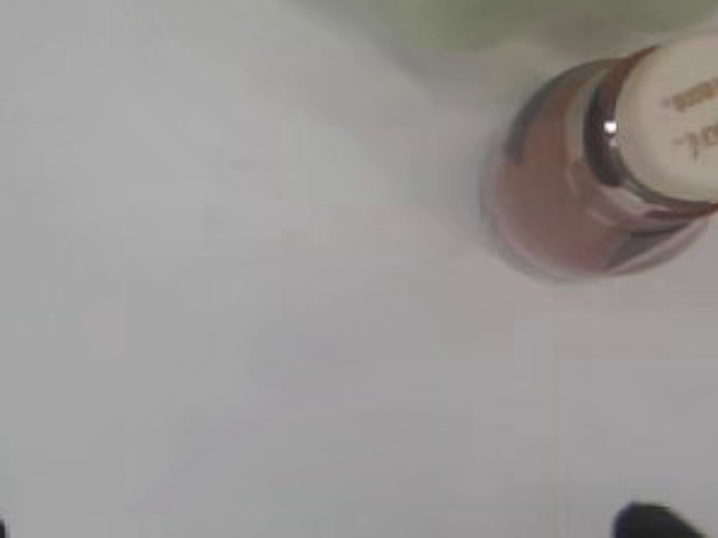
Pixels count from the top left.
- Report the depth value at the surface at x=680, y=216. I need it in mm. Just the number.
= 258
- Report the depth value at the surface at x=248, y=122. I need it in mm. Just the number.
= 395
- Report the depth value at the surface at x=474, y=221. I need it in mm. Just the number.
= 394
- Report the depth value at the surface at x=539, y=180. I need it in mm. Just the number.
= 301
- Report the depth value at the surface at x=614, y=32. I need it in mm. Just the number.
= 395
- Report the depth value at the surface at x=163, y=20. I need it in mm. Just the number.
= 397
